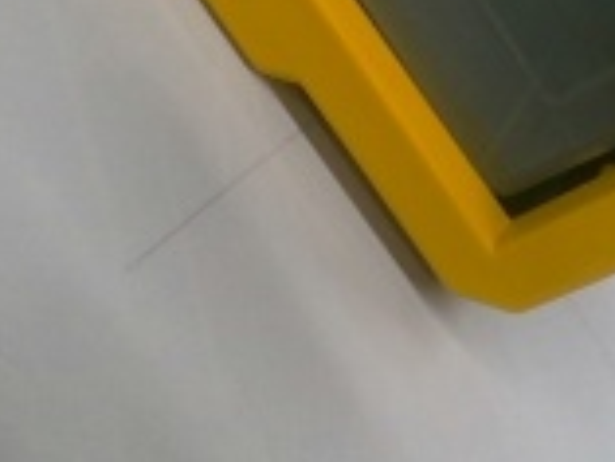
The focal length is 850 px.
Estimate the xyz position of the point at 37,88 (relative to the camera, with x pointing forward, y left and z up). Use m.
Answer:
(0.146, 0.047, 0.025)

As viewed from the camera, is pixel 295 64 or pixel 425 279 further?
pixel 425 279

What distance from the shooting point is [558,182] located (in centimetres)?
18.8

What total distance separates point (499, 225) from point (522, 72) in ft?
0.113

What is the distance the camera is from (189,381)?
14.4cm

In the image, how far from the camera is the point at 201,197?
0.539ft

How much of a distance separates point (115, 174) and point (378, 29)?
72 millimetres

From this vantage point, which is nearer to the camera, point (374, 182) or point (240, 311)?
point (240, 311)

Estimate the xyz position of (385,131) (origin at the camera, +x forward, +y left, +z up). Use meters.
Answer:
(0.183, -0.017, 0.022)

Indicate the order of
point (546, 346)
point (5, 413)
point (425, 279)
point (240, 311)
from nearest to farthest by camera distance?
1. point (5, 413)
2. point (240, 311)
3. point (425, 279)
4. point (546, 346)

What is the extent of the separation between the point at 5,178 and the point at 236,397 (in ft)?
0.178

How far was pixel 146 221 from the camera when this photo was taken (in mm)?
152

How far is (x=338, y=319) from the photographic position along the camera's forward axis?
0.179m

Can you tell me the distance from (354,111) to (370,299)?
0.041 meters

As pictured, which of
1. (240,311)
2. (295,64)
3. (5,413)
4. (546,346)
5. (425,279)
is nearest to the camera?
(5,413)

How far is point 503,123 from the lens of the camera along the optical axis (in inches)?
7.33

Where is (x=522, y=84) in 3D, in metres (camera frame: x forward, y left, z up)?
(0.180, -0.045, 0.031)

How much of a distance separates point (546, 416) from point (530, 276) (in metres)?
0.057

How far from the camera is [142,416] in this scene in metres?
0.135

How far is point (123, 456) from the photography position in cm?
12.9

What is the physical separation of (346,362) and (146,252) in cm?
5.0

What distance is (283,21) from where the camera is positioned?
0.181 m
